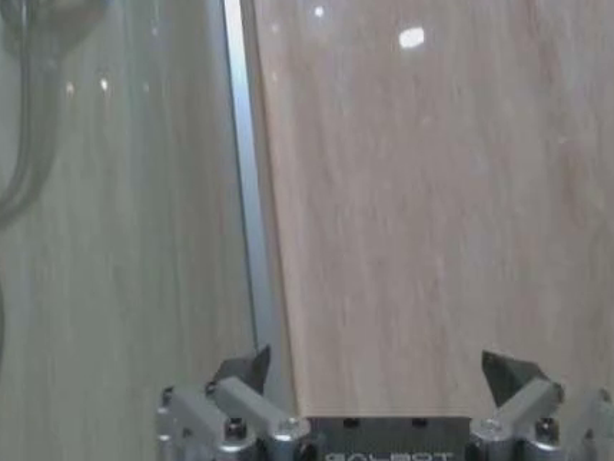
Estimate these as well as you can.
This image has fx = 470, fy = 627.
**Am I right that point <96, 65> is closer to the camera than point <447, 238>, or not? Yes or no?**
No.

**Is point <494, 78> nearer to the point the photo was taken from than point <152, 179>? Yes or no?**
Yes.

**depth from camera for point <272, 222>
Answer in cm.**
55.5

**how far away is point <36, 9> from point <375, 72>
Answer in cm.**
51.1

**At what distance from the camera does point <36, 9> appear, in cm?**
71.0

